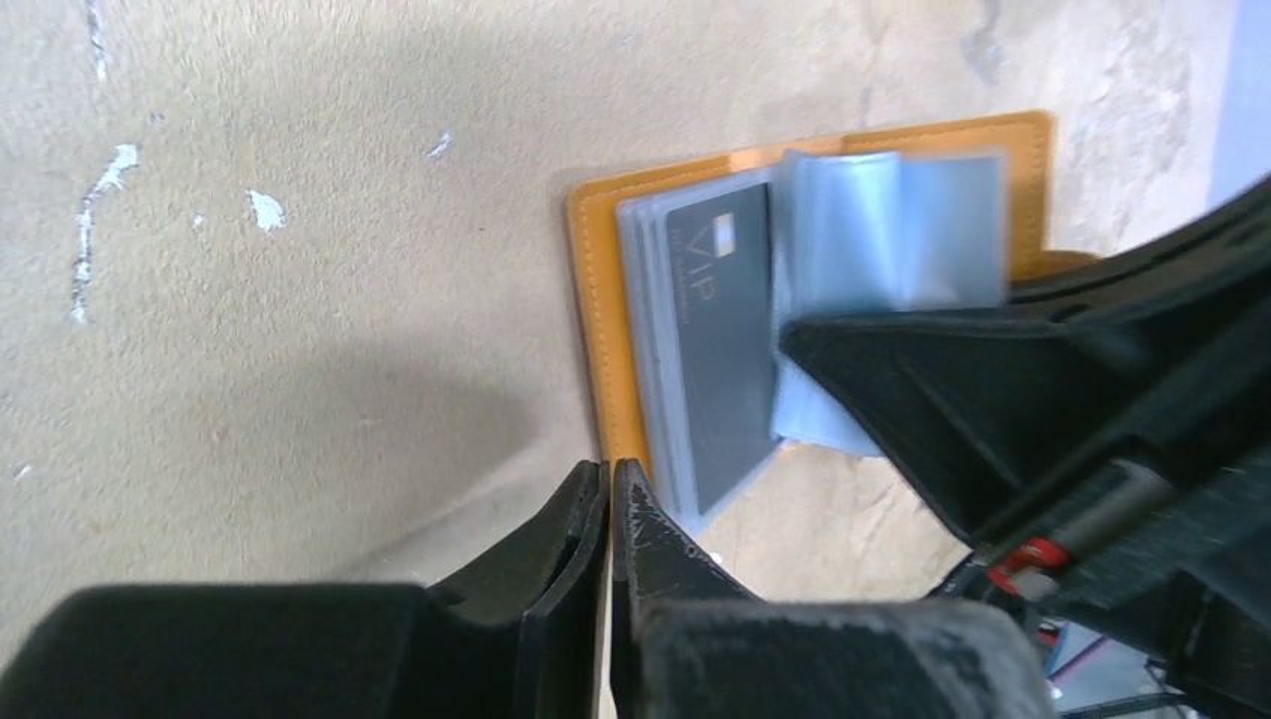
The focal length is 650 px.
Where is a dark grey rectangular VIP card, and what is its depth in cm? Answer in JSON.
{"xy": [717, 228], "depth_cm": 17.1}
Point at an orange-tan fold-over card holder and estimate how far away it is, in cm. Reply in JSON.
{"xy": [1016, 131], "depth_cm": 17.9}
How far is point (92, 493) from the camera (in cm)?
11.1
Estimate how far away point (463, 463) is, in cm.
15.3
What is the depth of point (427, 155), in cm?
13.5
